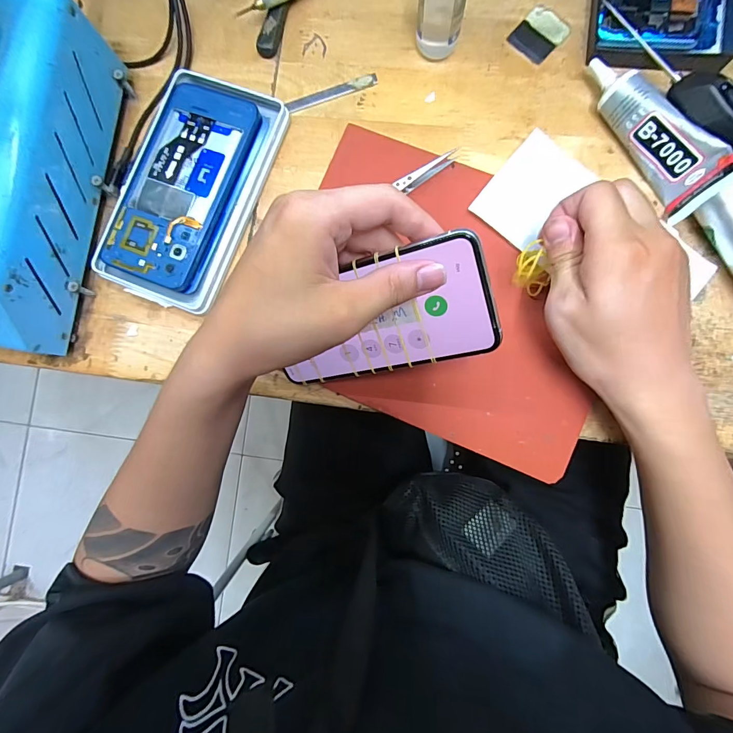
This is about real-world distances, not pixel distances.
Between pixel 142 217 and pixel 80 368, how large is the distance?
130 mm

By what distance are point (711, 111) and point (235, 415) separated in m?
0.382

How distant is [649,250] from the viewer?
0.213 m

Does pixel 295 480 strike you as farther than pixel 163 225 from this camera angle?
Yes

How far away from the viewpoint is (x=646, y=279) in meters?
0.215

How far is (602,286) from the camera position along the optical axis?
218mm

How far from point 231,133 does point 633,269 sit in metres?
0.302

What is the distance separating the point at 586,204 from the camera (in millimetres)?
234

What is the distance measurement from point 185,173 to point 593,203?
293mm

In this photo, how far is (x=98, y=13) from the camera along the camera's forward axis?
1.115 feet

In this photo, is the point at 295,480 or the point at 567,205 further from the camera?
the point at 295,480

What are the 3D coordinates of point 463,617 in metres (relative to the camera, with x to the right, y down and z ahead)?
(0.077, 0.198, 0.311)

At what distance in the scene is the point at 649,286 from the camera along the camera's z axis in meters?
0.216

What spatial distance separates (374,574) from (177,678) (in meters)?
0.135

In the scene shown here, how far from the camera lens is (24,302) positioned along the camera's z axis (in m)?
0.266

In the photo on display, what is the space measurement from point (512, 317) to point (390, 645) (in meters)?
0.252

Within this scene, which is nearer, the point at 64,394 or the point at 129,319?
the point at 129,319

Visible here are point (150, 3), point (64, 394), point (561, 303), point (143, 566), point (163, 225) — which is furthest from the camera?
point (64, 394)

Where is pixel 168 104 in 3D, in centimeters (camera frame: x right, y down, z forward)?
(-16.2, -21.4, 32.2)

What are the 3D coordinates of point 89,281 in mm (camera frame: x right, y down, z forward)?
(-224, -69, 319)

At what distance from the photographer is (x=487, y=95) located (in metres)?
0.316

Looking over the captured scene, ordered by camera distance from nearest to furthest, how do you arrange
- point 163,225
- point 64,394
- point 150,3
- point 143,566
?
point 143,566, point 163,225, point 150,3, point 64,394

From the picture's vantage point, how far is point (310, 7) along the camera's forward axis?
1.085 feet
